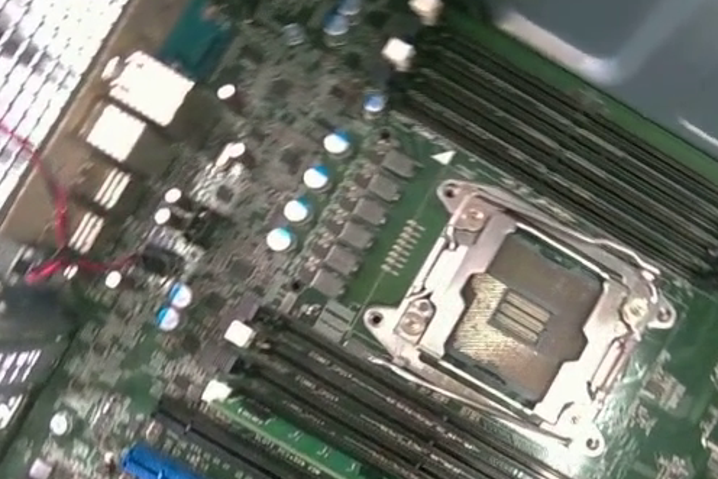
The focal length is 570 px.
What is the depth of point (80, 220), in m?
0.201
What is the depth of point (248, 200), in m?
0.217
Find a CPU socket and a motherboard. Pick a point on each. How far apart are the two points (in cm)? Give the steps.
CPU socket: pixel (524, 313), depth: about 21.6 cm
Motherboard: pixel (430, 275), depth: about 21.3 cm
Difference in the image plane: about 3.8 cm
Depth difference = 21.6 - 21.3 = 0.3 cm
Straight-line distance = sqrt(difference in the image plane^2 + depth difference^2) = sqrt(3.8^2 + 0.3^2) = 3.8 cm
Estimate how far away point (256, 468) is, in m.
0.206
